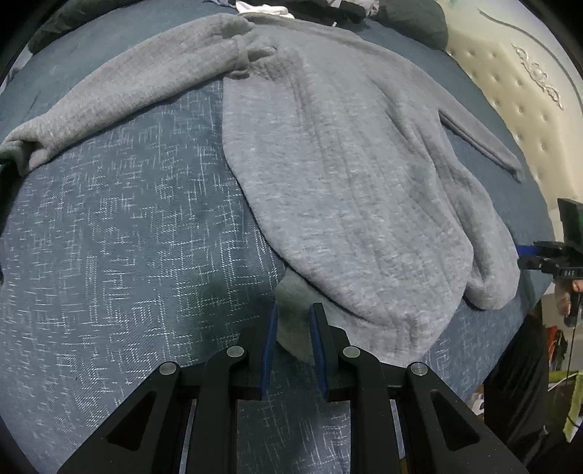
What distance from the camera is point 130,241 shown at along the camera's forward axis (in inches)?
5.12

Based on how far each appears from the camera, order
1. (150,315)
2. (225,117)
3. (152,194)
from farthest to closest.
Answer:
(225,117)
(152,194)
(150,315)

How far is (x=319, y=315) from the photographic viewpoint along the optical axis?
106 mm

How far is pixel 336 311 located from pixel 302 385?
0.058 meters

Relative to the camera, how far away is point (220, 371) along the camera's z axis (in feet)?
0.216

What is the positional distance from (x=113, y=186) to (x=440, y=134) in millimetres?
396

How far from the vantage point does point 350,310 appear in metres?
0.137

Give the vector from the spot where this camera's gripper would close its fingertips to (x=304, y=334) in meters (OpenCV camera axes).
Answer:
(0.008, 0.020, 0.006)

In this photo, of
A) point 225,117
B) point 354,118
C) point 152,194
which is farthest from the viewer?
point 354,118

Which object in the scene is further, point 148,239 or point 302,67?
point 302,67

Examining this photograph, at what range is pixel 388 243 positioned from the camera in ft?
0.530

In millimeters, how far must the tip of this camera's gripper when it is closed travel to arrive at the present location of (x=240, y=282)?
40

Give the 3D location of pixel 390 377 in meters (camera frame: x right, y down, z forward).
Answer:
(0.036, 0.047, 0.067)

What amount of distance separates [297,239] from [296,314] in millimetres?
51

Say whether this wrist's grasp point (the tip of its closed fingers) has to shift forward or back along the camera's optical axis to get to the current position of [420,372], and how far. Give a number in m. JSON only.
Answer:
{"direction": "back", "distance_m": 0.069}

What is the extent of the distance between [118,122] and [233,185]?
14.5cm

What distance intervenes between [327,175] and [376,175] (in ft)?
0.167

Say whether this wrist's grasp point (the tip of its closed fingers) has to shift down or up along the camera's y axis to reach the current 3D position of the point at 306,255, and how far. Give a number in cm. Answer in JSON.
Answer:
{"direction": "up", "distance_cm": 3.1}

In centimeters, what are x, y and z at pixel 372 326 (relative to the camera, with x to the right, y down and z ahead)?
(5.2, 5.0, 13.4)

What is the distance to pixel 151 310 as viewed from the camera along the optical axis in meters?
0.123

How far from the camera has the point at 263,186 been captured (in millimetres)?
162

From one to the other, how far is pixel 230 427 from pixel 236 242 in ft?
0.403

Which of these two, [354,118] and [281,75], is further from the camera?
[354,118]

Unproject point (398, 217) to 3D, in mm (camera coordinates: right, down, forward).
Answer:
(95, -28, 183)

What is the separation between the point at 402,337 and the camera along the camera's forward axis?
12.7 cm

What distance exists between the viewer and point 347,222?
0.165m
